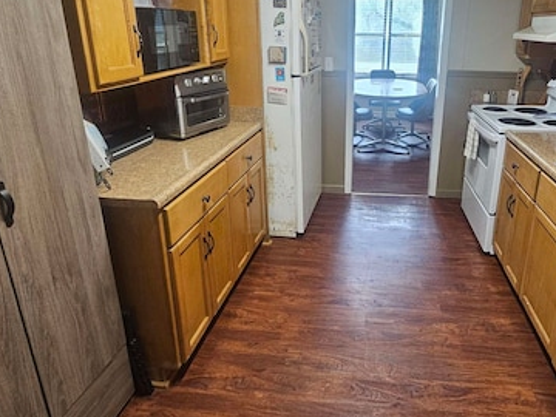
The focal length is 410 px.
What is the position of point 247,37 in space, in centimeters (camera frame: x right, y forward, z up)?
(-17, 249, 107)

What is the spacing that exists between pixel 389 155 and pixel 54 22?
13.0 ft

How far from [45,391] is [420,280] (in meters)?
1.89

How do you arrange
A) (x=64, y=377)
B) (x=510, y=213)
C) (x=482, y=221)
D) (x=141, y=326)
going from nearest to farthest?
(x=64, y=377), (x=141, y=326), (x=510, y=213), (x=482, y=221)

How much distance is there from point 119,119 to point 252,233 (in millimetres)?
1020

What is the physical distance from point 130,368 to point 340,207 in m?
2.08

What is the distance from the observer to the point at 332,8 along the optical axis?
10.5 feet

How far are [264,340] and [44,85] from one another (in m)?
1.48

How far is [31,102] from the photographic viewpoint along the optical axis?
1275 mm

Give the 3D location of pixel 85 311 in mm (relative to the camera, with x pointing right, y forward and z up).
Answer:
(-636, 1608, -336)

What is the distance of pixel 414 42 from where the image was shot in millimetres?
6166

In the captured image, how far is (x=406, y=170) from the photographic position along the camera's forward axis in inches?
167

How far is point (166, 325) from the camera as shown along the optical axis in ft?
6.10

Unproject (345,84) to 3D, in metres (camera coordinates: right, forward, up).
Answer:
(0.61, 3.42, 1.10)

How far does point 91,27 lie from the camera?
1541 millimetres

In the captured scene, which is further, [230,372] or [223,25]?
[223,25]

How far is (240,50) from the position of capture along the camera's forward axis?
254 cm

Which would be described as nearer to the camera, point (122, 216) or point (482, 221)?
point (122, 216)

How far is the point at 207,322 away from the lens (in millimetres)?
2139

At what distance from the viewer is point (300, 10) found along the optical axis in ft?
7.92

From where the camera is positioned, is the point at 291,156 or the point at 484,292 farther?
the point at 291,156

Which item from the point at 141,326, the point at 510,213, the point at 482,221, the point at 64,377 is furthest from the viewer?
the point at 482,221

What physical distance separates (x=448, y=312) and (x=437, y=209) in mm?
1380
